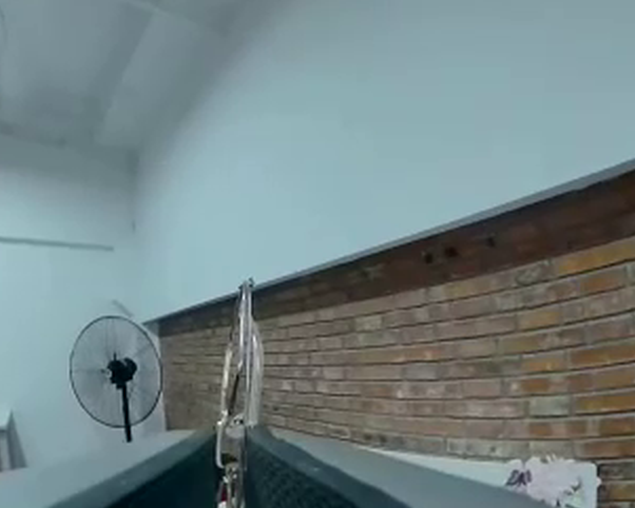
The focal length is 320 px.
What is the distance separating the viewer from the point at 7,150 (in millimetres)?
1803

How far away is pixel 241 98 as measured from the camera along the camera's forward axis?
153.6 centimetres

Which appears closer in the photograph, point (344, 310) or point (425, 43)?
point (425, 43)

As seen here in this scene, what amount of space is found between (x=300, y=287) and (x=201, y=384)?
1087mm

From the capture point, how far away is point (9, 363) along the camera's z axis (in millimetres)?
1534

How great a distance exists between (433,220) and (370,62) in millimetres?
592

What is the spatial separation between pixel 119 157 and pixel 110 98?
719 millimetres

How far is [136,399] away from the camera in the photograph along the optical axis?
214.8 centimetres

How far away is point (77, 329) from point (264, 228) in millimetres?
1869

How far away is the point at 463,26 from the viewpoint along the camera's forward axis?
0.817 meters

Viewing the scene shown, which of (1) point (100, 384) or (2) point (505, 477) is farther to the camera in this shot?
(1) point (100, 384)

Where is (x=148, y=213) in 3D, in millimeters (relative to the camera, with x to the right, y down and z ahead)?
(-1338, -338, 2305)

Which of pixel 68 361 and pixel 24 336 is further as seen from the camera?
pixel 68 361

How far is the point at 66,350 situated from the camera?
187.1 cm

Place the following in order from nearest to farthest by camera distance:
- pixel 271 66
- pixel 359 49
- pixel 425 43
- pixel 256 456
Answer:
pixel 256 456 → pixel 425 43 → pixel 359 49 → pixel 271 66

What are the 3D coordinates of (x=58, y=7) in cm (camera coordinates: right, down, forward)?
(-139.0, -148.7, 118.7)

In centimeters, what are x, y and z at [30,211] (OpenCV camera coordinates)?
(-224.7, -37.4, 188.2)

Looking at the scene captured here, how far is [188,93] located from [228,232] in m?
1.225

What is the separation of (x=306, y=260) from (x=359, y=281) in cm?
20.7

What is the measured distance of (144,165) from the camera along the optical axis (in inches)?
97.85

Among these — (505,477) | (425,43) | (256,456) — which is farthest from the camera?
(425,43)

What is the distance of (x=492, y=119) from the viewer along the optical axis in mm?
778

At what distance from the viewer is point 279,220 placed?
128.4cm
